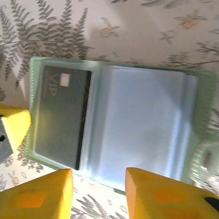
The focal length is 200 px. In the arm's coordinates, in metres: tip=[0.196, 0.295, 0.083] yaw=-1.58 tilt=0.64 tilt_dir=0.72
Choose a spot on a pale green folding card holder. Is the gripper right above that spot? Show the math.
Pale green folding card holder: pixel (150, 119)
Where the gripper would land: (134, 152)
Error right in the image ≈ 0.013 m
Error up in the image ≈ 0.024 m
Image right, in the arm's axes = (cos(yaw), sin(yaw)) = (cos(-1.58), sin(-1.58)) = (-0.009, -1.000)
Image up, in the arm's axes = (-sin(yaw), cos(yaw)) = (1.000, -0.009)
Move = error right × image right + error up × image up = 0.013 × (-0.009, -1.000) + 0.024 × (1.000, -0.009) = (0.024, -0.013) m
Target = tip + move = (0.196, 0.295) + (0.024, -0.013) = (0.220, 0.282) m
Distance to move = √(0.024² + (-0.013)²) = 0.027 m
Lined up (within 0.02 m)? 0.027 ≥ 0.02, so no
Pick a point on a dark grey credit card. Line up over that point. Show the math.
Dark grey credit card: pixel (60, 116)
Where the gripper would land: (134, 152)
Error right in the image ≈ -0.065 m
Error up in the image ≈ 0.026 m
Image right, in the arm's axes = (cos(yaw), sin(yaw)) = (cos(-1.58), sin(-1.58)) = (-0.009, -1.000)
Image up, in the arm's axes = (-sin(yaw), cos(yaw)) = (1.000, -0.009)
Move = error right × image right + error up × image up = -0.065 × (-0.009, -1.000) + 0.026 × (1.000, -0.009) = (0.027, 0.065) m
Target = tip + move = (0.196, 0.295) + (0.027, 0.065) = (0.223, 0.360) m
Distance to move = √(0.027² + 0.065²) = 0.070 m
Lined up already (within 0.02 m)? 0.070 ≥ 0.02, so no
